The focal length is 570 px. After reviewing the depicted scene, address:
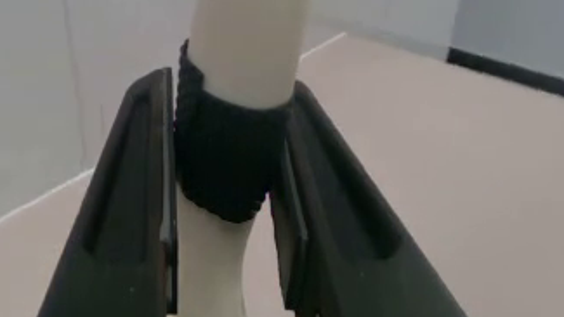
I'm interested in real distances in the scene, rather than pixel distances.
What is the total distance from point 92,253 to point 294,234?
27mm

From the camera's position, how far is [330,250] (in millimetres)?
73

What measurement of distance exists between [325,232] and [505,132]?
0.852 metres

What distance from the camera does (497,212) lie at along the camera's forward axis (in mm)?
711

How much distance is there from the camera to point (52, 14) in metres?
0.555

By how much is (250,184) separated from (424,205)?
63.8 cm

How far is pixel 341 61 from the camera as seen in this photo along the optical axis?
1.026 m

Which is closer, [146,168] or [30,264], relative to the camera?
[146,168]

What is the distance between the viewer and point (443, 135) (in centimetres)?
84.6

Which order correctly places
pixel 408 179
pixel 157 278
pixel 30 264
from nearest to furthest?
pixel 157 278 → pixel 30 264 → pixel 408 179

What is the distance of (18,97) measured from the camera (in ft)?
1.838

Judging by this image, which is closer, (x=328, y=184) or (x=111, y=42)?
(x=328, y=184)

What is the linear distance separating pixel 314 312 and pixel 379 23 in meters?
1.197

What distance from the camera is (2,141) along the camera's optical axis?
1.861 feet

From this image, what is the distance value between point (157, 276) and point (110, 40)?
615mm

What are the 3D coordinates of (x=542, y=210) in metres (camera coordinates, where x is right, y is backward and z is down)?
(0.296, -0.724, 0.059)

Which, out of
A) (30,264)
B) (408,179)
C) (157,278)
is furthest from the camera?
(408,179)

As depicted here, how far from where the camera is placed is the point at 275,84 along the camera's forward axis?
0.087 meters

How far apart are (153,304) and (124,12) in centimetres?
62.4

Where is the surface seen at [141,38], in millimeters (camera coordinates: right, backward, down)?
(-174, -675, -148)

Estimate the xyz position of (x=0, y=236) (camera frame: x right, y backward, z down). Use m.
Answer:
(-0.308, -0.583, 0.088)

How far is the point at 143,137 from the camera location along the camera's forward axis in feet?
0.297

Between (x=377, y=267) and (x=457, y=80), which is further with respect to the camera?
(x=457, y=80)
